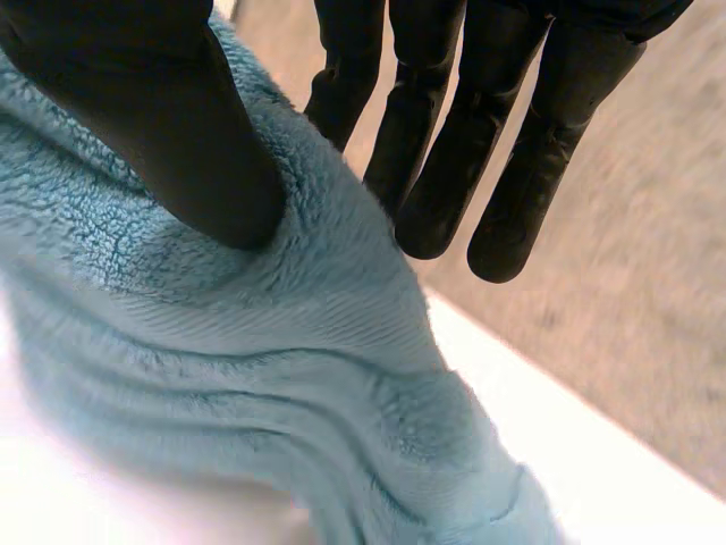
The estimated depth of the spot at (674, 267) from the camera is 54.5 cm.
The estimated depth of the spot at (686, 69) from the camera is 51.4 cm.
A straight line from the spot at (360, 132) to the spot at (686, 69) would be 45.0 cm long.
